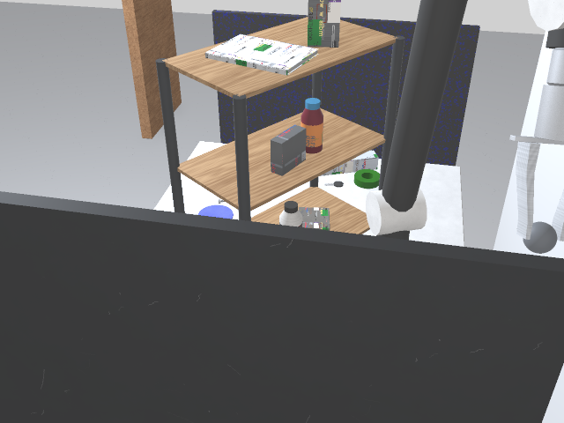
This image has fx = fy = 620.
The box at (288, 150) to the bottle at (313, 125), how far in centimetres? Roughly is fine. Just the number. 9
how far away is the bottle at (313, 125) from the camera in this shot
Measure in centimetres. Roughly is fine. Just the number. 124
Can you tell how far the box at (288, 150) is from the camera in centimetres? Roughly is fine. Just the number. 119
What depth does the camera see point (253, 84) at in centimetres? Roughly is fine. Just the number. 103
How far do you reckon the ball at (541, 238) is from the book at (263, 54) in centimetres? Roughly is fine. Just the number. 59
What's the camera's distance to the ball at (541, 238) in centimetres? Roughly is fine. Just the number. 77
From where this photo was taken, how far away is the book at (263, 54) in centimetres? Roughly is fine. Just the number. 111
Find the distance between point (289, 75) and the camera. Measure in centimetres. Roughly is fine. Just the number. 106
